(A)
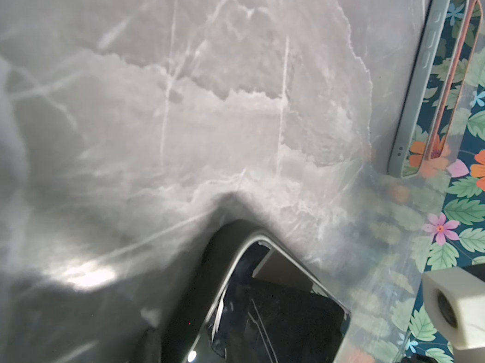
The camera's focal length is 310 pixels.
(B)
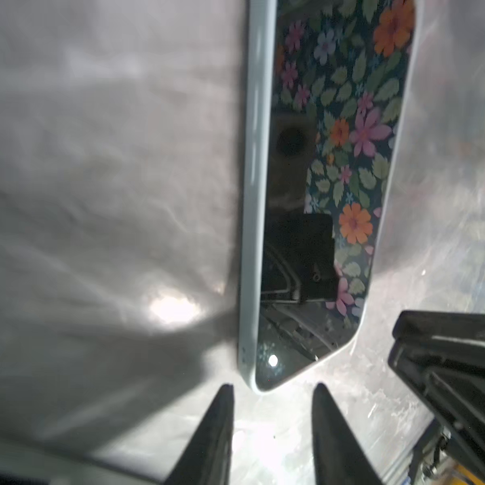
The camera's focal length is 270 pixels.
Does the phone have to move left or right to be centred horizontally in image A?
left

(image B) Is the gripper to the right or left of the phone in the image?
left

